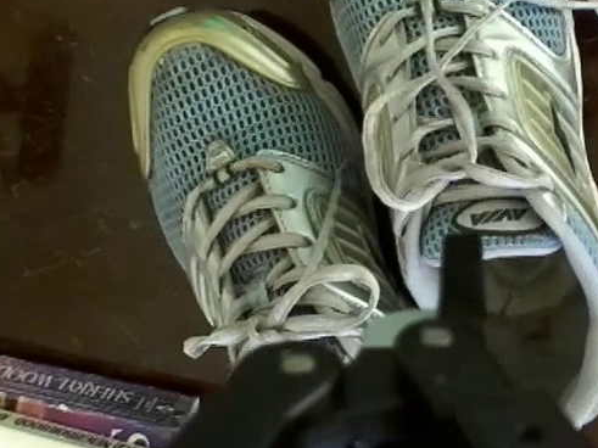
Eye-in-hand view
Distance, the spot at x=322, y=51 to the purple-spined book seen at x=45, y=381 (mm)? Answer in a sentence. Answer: The estimated distance from the purple-spined book seen at x=45, y=381 to the spot at x=322, y=51 is 225 mm.
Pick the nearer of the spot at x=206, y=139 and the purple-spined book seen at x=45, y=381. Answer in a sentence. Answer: For the spot at x=206, y=139 versus the purple-spined book seen at x=45, y=381, closer to the camera is the spot at x=206, y=139.
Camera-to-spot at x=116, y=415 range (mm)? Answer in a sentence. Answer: The spot at x=116, y=415 appears at a camera distance of 487 mm.
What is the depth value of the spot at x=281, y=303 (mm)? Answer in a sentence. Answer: The spot at x=281, y=303 is at a depth of 352 mm.
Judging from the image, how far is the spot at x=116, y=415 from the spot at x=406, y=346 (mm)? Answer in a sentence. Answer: The real-world distance between the spot at x=116, y=415 and the spot at x=406, y=346 is approximately 386 mm.
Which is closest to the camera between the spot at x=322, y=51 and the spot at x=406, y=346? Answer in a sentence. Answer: Depth-wise, of the spot at x=322, y=51 and the spot at x=406, y=346, the nearer is the spot at x=406, y=346.
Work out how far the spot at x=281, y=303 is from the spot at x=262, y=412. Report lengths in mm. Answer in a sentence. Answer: Measured point to point, the spot at x=281, y=303 and the spot at x=262, y=412 are 242 mm apart.
